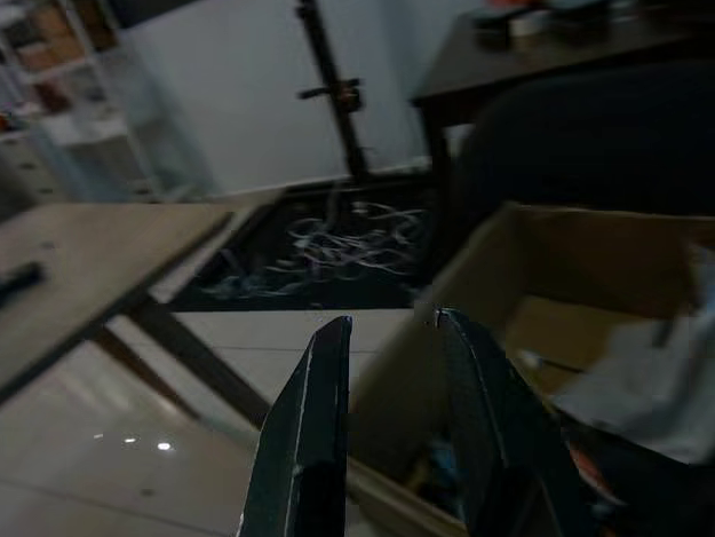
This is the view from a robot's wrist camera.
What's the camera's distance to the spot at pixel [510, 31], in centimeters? 107.2 cm
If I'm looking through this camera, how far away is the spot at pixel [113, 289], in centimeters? 51.6 cm
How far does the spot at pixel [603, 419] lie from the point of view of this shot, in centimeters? 47.3 cm
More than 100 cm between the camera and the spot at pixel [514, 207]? no
